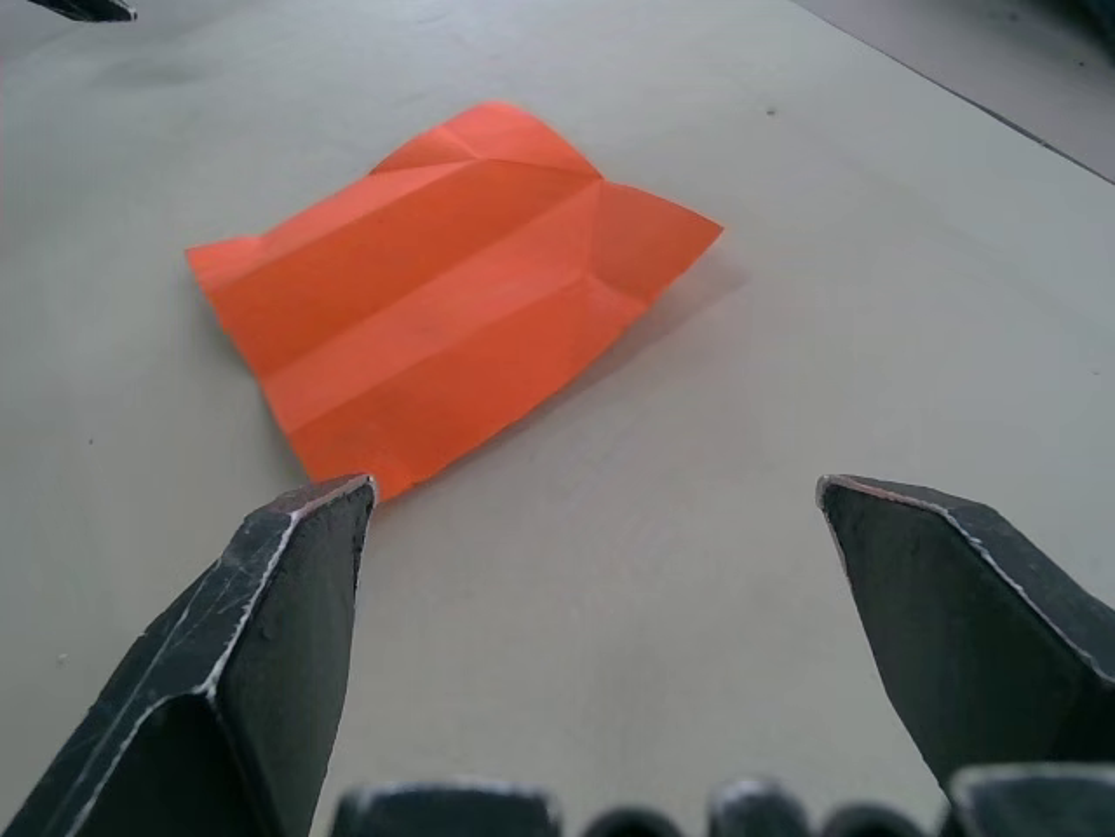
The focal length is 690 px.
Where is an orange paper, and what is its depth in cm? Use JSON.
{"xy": [431, 300], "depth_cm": 22.0}
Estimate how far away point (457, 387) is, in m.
0.198
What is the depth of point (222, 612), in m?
0.062
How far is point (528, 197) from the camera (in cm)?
23.9
